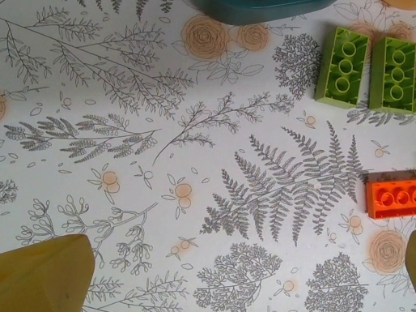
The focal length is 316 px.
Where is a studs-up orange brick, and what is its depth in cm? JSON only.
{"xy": [400, 197], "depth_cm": 28.5}
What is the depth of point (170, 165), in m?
0.255
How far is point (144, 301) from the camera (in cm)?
24.5
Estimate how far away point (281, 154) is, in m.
0.274
